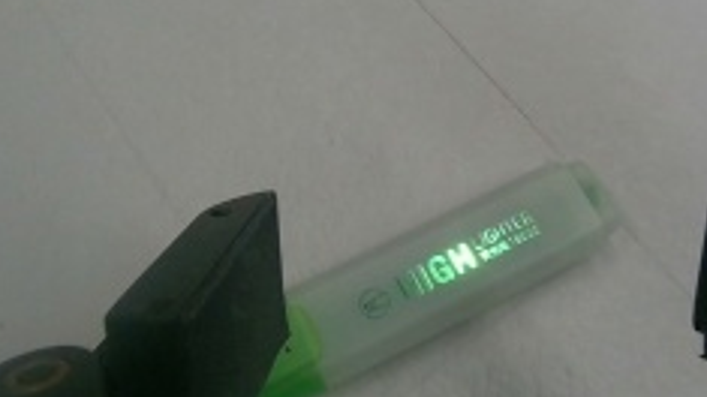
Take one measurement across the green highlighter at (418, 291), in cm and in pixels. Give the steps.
Physical span ~ 2.3 cm
Edges: (394, 243), (439, 332)
Span in the image = sqrt((439 - 394)**2 + (332 - 243)**2) = 100 px
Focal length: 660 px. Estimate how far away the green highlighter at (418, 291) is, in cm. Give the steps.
Distance = focal length * physical span / span in the image = 660 * 2.3 / 100 = 15.2 cm
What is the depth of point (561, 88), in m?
0.190
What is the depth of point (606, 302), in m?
0.165
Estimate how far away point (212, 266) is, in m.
0.077
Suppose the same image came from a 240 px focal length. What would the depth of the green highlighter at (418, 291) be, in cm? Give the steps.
Distance = focal length * physical span / span in the image = 240 * 2.3 / 100 = 5.5 cm
